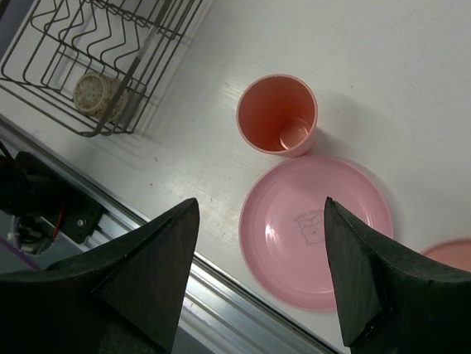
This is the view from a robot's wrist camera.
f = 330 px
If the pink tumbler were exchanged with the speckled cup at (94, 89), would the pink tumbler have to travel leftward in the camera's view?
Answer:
yes
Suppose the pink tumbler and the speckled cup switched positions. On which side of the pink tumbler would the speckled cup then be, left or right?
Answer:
right
